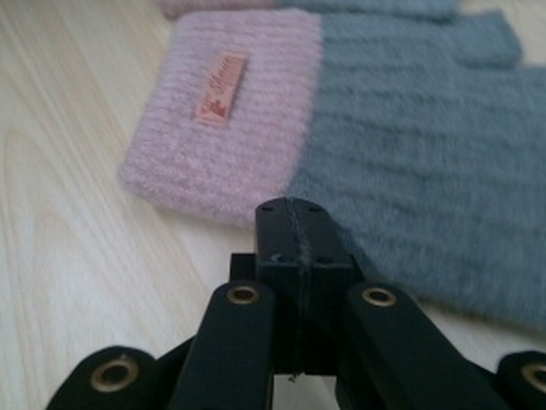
Operator: i need the depth for point [263, 306]
Robot: roughly 6.6 cm
Operator: What's the z-distance of point [443, 56] from the camera?
Robot: roughly 12.3 cm
Operator: What depth does the camera see point [499, 6] at?
Robot: roughly 15.3 cm
Operator: How far from the camera would you say point [526, 98] is?
Robot: roughly 11.0 cm
Operator: What is the distance between the camera and point [140, 142]?
Robot: roughly 12.9 cm
Operator: What is the direct line distance between point [443, 56] and point [186, 260]?
Robot: roughly 10.0 cm
Operator: What's the z-distance of point [186, 260] from the camera?
Robot: roughly 12.0 cm
